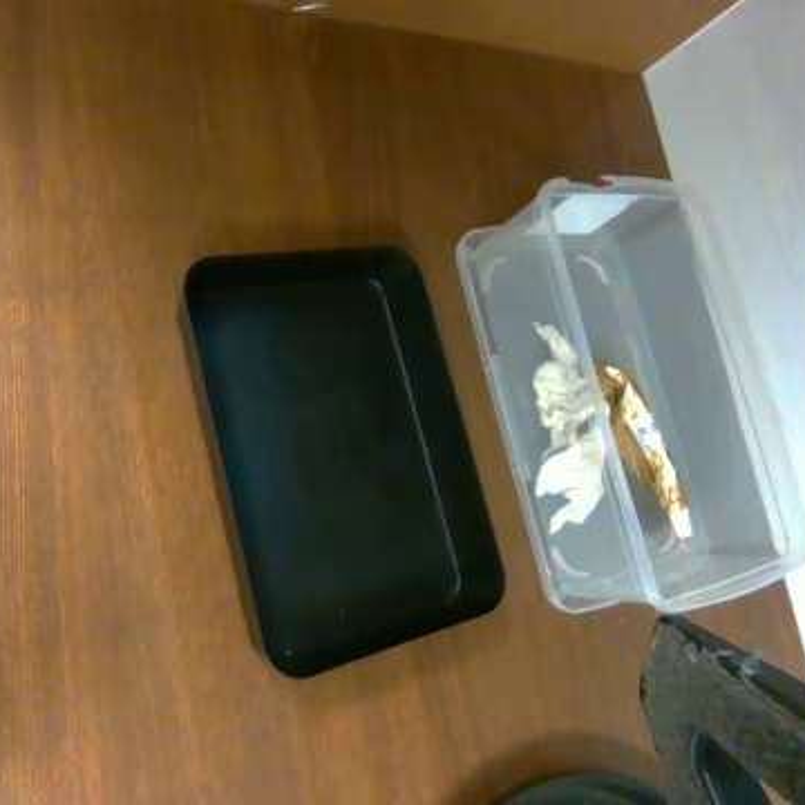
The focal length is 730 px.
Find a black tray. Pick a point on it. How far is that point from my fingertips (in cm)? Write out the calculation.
Where the fingertips would meet: pixel (293, 661), depth ≈ 9.5 cm
Black tray: pixel (370, 560), depth ≈ 50.6 cm
Forward = object depth − fingertip depth = 50.6 − 9.5 = 41.1 cm
Right of the fingertips ≈ 4.9 cm
Down from the fingertips ≈ 7.5 cm
Total distance = √(forward² + right² + down²) = √(41.1² + 4.9² + 7.5²) = 42.1 cm
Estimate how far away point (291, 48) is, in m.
0.590
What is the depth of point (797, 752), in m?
0.068
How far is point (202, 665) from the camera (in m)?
0.444
